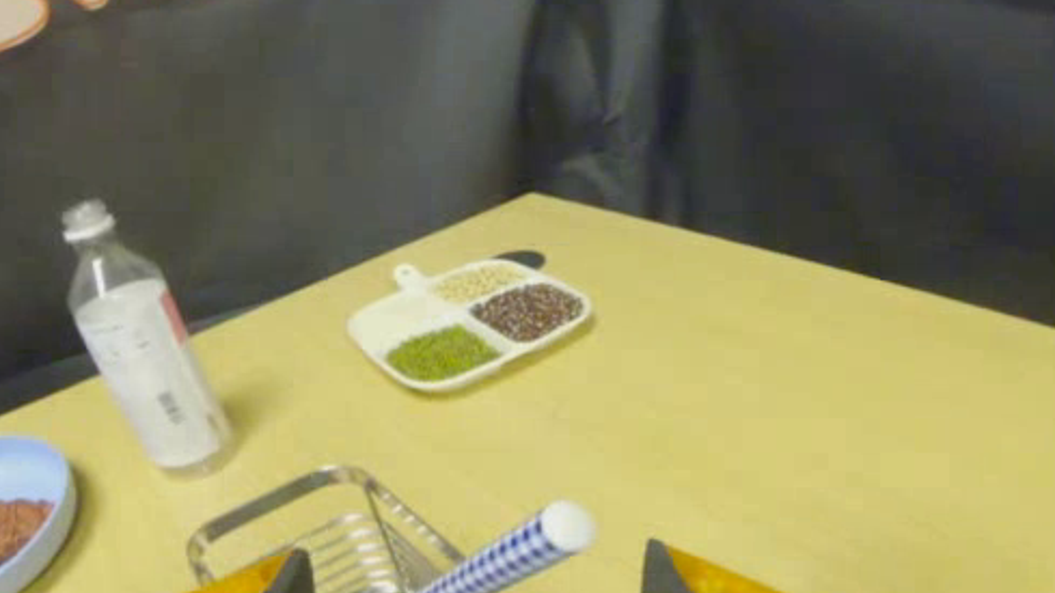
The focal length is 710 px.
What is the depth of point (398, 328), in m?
0.552
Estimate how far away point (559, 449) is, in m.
0.402
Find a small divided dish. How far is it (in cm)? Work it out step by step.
Pixel: (432, 302)
Edge pixels: (350, 331), (590, 319)
Size in pixels = sqrt((590 - 350)**2 + (331 - 319)**2) = 240 px
Physical size ~ 18.9 cm
Depth = focal length * physical size / size in pixels = 710 * 18.9 / 240 = 55.9 cm
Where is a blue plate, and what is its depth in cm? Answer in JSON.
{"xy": [1, 471], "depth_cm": 42.6}
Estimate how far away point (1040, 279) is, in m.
0.712
